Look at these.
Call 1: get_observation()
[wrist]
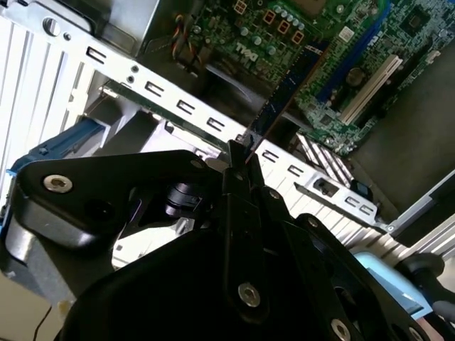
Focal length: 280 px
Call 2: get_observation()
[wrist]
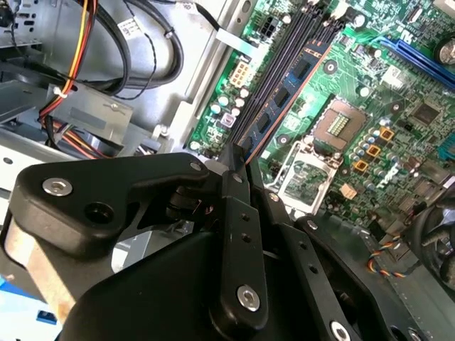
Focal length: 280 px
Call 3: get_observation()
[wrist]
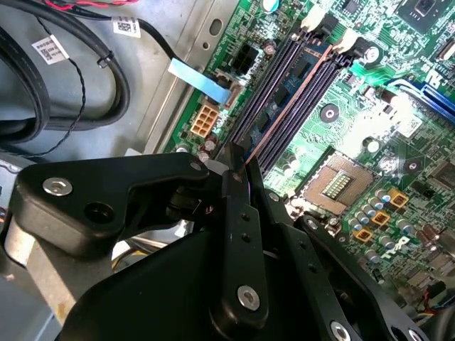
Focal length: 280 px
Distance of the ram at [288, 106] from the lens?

16.3 centimetres

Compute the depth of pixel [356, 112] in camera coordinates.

17.7 centimetres

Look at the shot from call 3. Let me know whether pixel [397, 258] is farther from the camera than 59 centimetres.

Nope

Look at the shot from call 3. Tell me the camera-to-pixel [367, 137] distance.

18.5 centimetres

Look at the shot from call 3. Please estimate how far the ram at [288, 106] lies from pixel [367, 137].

6.3 centimetres

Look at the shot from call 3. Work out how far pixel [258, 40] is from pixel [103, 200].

12.7 centimetres

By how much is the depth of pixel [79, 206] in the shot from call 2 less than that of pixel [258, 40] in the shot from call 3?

9.0 centimetres

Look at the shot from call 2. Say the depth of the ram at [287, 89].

15.6 centimetres

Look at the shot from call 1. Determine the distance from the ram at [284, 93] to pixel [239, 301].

10.5 centimetres

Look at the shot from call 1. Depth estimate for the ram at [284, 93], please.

13.7 centimetres

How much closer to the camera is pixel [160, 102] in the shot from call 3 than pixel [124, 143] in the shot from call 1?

9.6 centimetres

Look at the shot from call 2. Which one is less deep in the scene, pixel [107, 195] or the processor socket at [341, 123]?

Pixel [107, 195]

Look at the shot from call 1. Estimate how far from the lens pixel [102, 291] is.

5.7 centimetres

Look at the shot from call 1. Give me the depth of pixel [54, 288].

6.4 centimetres

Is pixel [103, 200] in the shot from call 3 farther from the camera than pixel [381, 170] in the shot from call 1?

Nope

